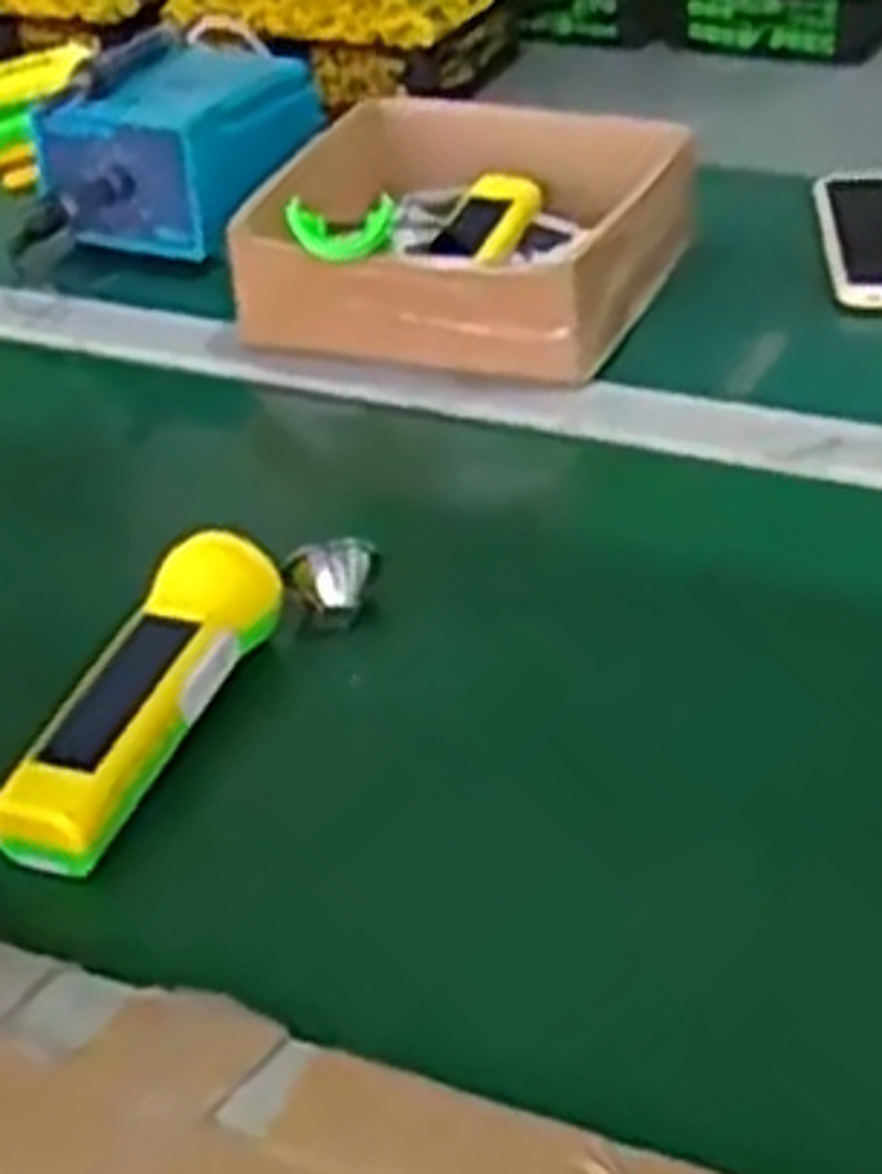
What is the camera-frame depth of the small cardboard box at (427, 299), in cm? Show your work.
Opposite edges: (233, 215), (678, 259)
Real size across the line of sight: about 25.0 cm
Size in pixels = sqrt((678 - 233)^2 + (259 - 215)^2) = 447 px
Focal length: about 1840 px
Distance from the camera = focal length * real size / size in pixels = 1840 * 25.0 / 447 = 102.9 cm
